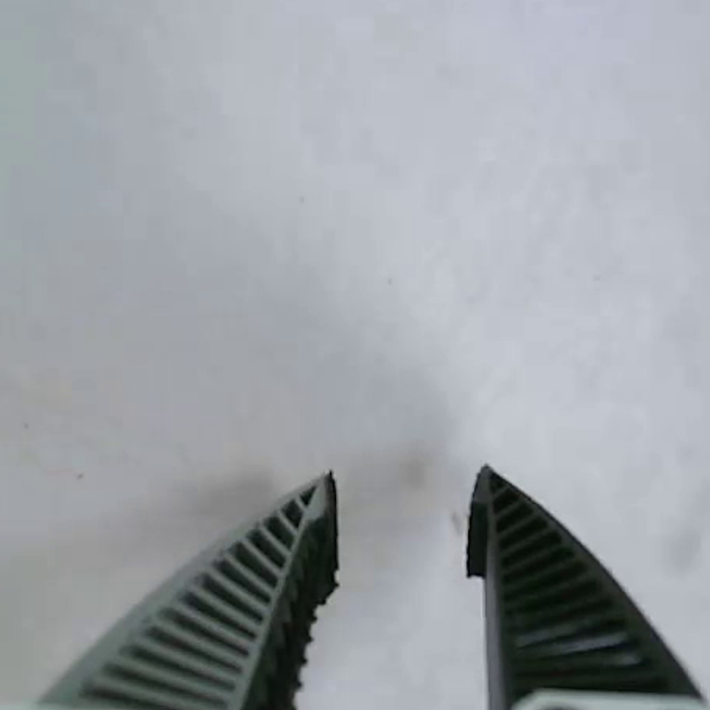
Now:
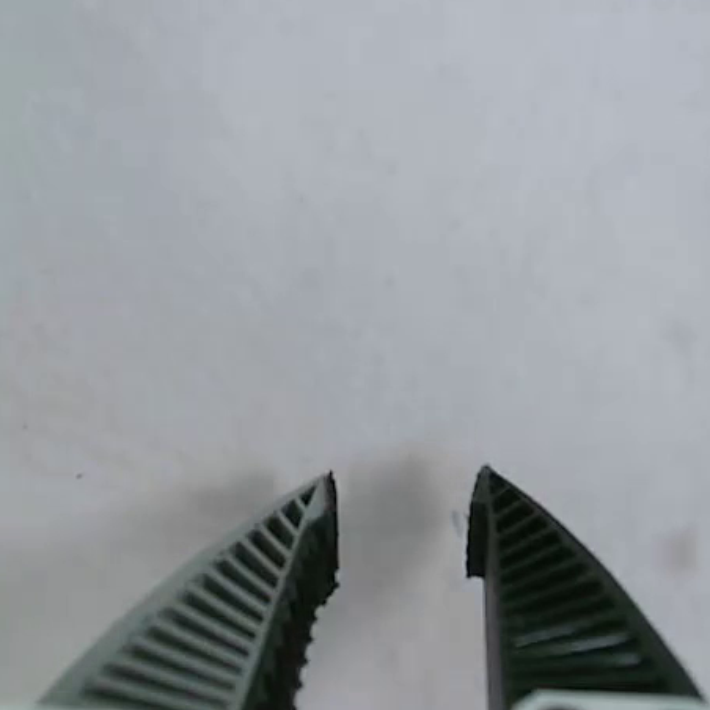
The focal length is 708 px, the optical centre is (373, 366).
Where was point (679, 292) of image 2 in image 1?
[678, 292]
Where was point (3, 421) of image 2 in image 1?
[3, 422]
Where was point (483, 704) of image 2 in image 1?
[484, 703]
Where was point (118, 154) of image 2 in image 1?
[118, 154]
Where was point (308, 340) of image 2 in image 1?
[309, 339]
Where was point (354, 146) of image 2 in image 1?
[354, 146]
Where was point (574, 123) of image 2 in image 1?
[573, 123]
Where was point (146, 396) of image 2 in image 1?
[147, 396]
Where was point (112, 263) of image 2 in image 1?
[112, 263]
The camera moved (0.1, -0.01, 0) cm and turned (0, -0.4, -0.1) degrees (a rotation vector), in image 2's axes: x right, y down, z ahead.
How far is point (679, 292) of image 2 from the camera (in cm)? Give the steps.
In image 1: (678, 292)
Lens distortion: small
Without the rotation = (678, 292) rotated by (0, 0.4, 0.1) degrees = (684, 292)
Parallax in x = 684 - 679 = 5 px, too small to triangulate
Depth: about 13.8 cm
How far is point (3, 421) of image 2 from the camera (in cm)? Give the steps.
In image 1: (3, 422)
Lens distortion: small
Without the rotation = (3, 422) rotated by (0, 0.4, 0.1) degrees = (9, 421)
Parallax in x = 9 - 3 = 6 px, too small to triangulate
Depth: about 13.5 cm
